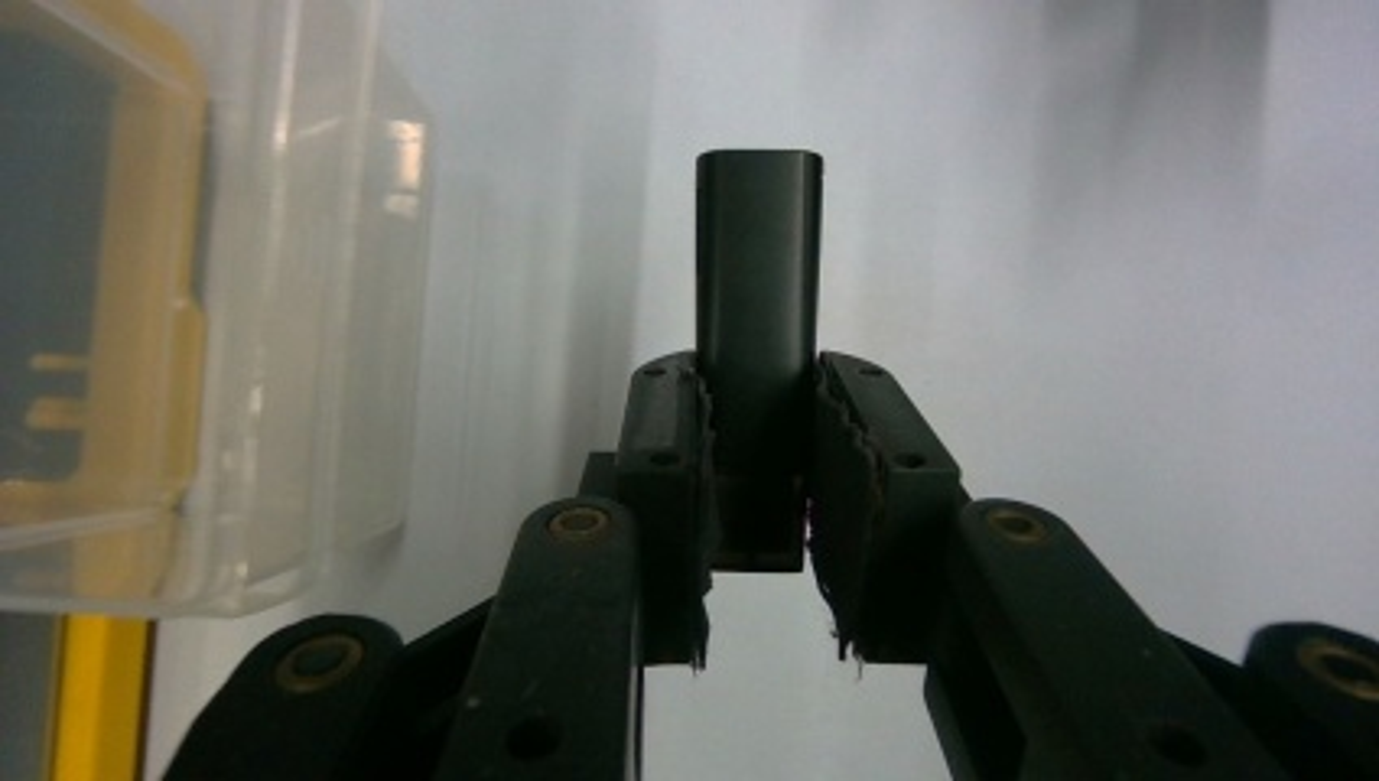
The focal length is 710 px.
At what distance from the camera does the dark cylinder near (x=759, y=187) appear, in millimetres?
87
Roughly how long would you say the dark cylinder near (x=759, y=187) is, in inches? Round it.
2
